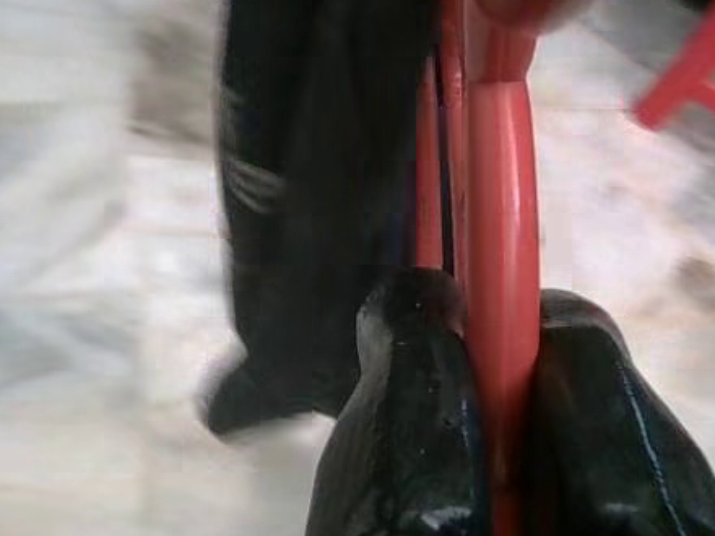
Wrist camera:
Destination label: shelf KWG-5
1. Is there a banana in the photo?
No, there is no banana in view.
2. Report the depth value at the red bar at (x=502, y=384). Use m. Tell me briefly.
About 0.071m from the camera.
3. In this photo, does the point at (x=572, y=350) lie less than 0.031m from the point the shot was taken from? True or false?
False.
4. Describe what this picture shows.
Two dark gripper fingers are on either side of a shiny red bar, with a blurry black shape to the left and a pale, mottled surface behind.
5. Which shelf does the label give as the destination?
The label gives shelf KWG-5.
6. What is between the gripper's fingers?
A shiny red bar
